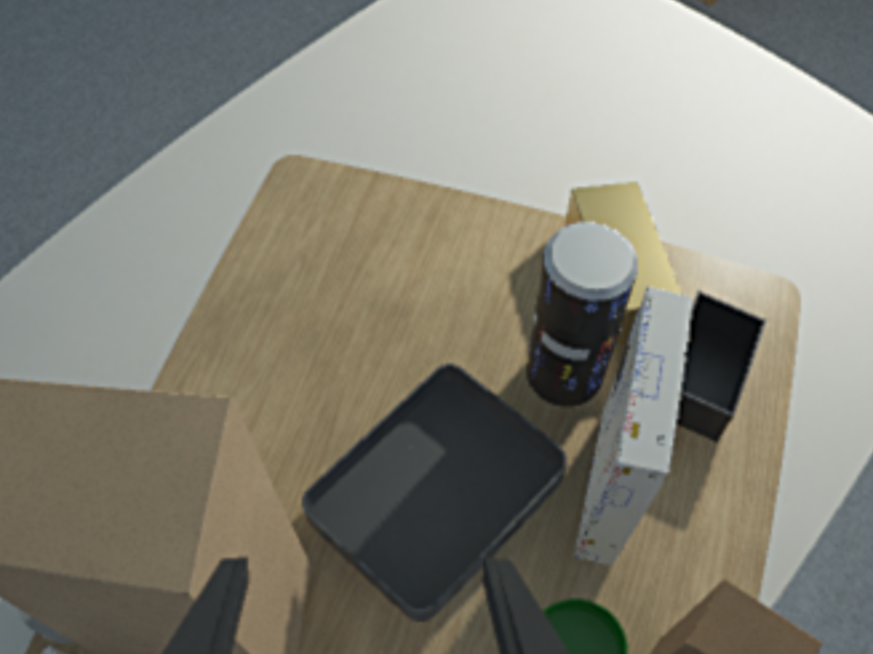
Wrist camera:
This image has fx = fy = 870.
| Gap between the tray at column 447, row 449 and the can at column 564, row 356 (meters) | 0.027 |
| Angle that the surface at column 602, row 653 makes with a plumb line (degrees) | 88 |
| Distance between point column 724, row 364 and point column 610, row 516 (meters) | 0.192 |
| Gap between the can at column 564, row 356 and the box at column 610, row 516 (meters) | 0.010 |
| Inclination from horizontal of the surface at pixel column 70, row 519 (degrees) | 0 |
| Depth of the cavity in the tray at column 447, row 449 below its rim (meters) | 0.022 |
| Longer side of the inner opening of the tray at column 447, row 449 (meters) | 0.135 |
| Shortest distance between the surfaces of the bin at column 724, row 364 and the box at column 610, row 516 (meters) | 0.009 |
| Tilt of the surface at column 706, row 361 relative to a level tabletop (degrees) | 0 |
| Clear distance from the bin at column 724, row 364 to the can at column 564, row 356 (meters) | 0.035 |
